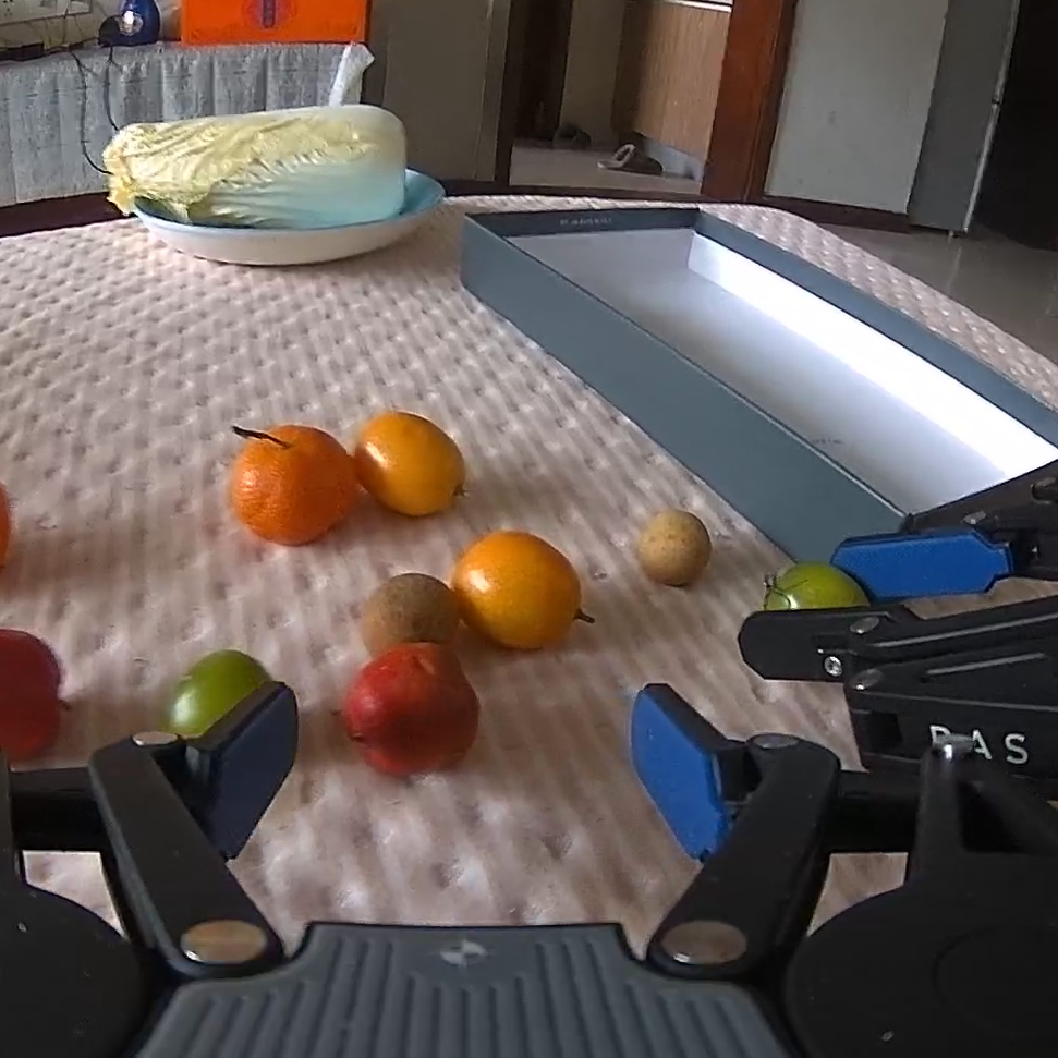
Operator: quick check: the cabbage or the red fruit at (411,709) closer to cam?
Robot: red fruit
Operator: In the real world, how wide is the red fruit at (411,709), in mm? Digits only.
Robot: 29
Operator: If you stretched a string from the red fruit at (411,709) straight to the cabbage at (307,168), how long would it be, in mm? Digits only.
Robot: 384
